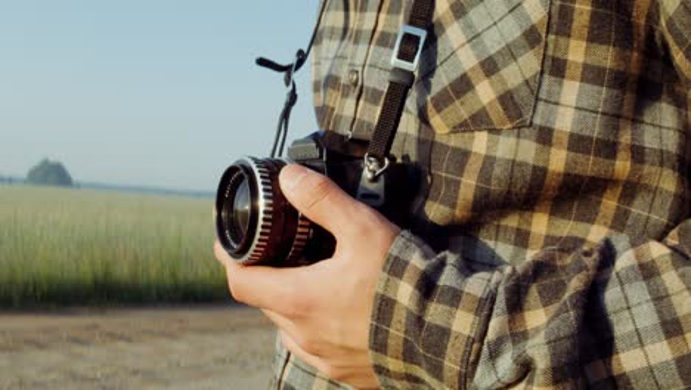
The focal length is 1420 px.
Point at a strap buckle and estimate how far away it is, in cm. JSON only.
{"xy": [417, 52], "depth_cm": 81.2}
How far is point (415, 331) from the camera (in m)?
0.74
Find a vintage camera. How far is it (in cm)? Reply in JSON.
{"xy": [279, 220], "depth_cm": 80.5}
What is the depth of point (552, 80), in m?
0.80
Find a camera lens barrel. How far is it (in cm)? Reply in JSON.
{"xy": [259, 216], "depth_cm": 80.8}
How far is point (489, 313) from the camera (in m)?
0.73
